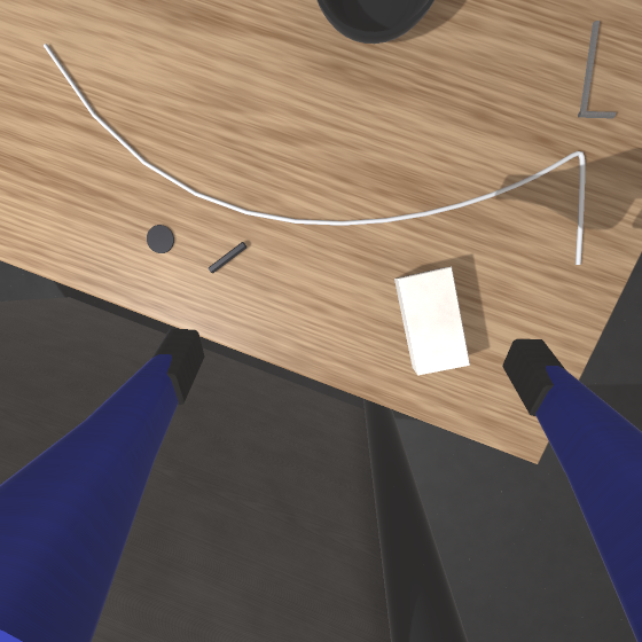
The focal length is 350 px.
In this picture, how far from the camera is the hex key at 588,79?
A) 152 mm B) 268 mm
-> B
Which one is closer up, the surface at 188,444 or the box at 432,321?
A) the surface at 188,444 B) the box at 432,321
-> B
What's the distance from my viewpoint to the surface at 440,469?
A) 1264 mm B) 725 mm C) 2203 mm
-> A
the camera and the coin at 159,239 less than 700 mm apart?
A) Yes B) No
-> A
